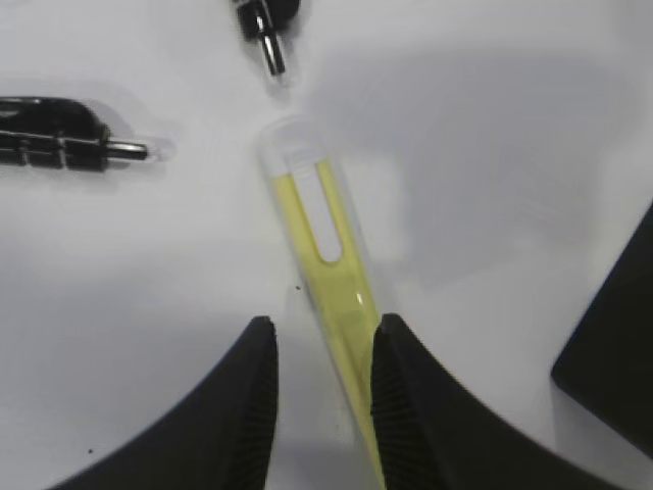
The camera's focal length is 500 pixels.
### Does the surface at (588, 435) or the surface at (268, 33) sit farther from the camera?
The surface at (588, 435)

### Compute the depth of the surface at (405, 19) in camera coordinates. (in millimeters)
132 mm

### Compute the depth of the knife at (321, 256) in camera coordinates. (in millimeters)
130 mm

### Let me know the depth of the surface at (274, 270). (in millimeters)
137 mm

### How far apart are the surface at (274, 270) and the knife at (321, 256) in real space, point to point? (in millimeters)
15 mm

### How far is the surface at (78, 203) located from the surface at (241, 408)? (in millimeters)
74 mm

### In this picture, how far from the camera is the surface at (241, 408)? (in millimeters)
79 mm

